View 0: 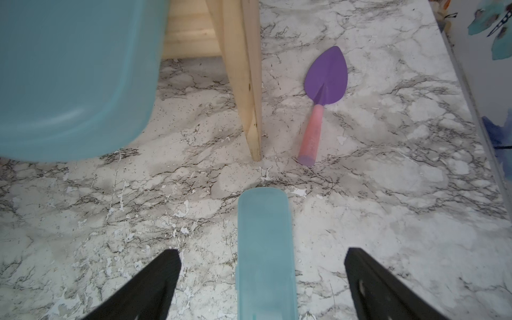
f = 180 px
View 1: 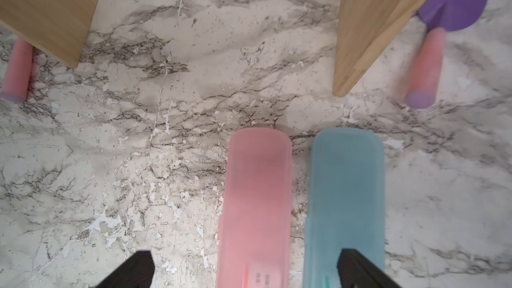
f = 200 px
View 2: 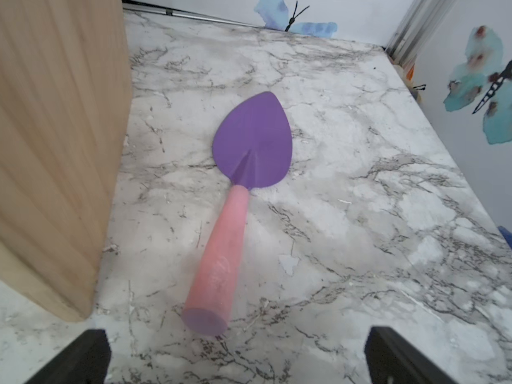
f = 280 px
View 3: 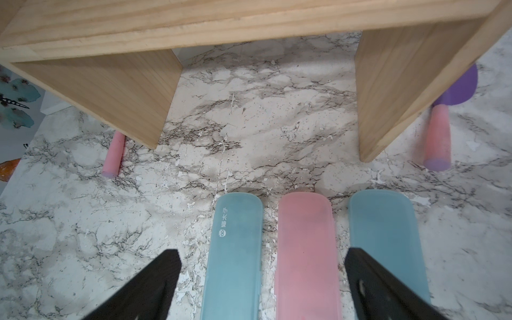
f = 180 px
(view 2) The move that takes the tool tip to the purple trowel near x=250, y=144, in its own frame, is 2 cm right, 1 cm up and 18 cm forward.
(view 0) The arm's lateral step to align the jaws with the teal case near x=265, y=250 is 1 cm right.
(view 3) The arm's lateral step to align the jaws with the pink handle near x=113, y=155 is 29 cm left.
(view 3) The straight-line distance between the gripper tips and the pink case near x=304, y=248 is 17 cm.
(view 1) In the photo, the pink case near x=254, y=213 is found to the right of the gripper.
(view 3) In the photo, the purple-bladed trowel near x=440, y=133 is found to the right of the gripper.
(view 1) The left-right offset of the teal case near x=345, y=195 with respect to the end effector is 11 cm right.
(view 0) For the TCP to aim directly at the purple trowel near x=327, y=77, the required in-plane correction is 12 cm right and 7 cm up.
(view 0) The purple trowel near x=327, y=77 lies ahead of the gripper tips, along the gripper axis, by 28 cm.
